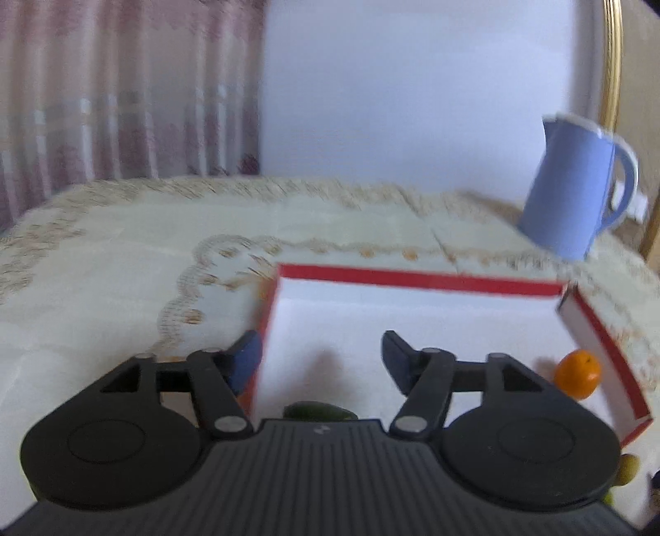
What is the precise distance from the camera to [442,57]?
2.624 ft

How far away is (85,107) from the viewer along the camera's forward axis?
1.636 feet

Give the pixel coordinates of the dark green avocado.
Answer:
(320, 411)

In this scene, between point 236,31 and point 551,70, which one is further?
point 236,31

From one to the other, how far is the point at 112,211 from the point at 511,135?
3.739 feet

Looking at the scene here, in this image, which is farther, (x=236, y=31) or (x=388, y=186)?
(x=236, y=31)

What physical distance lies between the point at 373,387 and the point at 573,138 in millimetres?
478

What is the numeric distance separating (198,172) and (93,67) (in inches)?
22.77

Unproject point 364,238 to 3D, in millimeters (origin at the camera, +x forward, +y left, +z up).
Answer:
(376, -52, 29)

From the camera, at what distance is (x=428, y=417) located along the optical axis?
0.062 meters

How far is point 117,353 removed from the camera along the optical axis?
0.188 metres

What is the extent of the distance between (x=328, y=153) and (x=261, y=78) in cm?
41.8

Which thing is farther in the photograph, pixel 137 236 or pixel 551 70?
pixel 551 70

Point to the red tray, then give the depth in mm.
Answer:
(417, 278), 257 mm

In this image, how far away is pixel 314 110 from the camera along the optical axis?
1.050 meters

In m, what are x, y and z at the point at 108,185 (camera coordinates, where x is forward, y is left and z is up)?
(0.464, 0.402, 0.143)

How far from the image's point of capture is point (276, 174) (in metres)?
1.232

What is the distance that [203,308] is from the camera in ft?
0.804

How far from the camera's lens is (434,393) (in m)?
0.073
